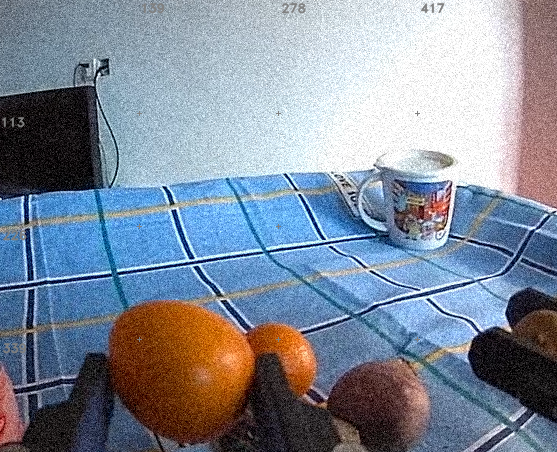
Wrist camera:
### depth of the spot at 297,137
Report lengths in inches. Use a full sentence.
Along the camera's viewing axis, the spot at 297,137 is 55.4 in out.

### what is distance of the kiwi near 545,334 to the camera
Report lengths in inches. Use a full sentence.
Relative to the camera, the kiwi near 545,334 sits at a depth of 5.4 in.

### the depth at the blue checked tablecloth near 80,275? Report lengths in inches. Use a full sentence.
The depth of the blue checked tablecloth near 80,275 is 15.7 in.

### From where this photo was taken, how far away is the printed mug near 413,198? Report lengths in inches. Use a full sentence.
Seen from the camera, the printed mug near 413,198 lies at a depth of 19.8 in.

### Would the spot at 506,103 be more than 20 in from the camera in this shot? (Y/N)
Y

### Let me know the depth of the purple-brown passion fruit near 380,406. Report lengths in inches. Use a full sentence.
The purple-brown passion fruit near 380,406 has a depth from the camera of 7.7 in.

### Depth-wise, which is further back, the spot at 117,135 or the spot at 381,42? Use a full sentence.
Of the two, the spot at 117,135 and the spot at 381,42, the farther is the spot at 117,135.

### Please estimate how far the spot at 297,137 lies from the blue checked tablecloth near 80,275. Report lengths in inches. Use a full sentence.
A string stretched from the spot at 297,137 to the blue checked tablecloth near 80,275 would measure 42.5 in.

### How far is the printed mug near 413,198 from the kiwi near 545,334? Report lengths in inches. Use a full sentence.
The distance of the printed mug near 413,198 from the kiwi near 545,334 is about 14.8 in.

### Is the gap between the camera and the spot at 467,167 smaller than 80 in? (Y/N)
Y

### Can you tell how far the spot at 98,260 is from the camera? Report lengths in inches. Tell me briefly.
The spot at 98,260 sits 16.5 in from the camera.

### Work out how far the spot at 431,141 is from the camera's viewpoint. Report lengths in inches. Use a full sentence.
In this image, the depth of the spot at 431,141 is roughly 48.0 in.

